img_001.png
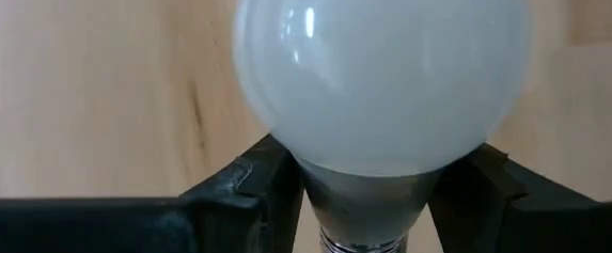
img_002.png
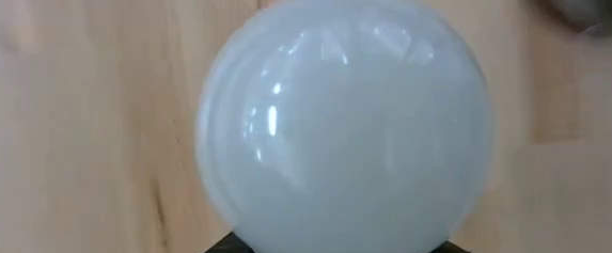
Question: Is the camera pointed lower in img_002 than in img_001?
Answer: no

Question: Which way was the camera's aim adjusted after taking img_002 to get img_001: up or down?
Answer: down

